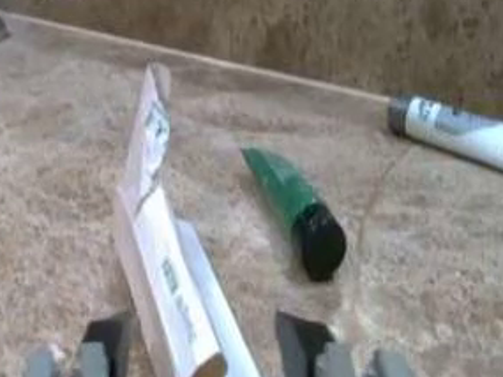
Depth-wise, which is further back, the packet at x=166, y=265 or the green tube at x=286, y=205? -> The green tube
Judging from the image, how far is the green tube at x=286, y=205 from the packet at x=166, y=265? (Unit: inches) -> ~3.9 inches
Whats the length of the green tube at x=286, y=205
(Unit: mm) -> ~76 millimeters
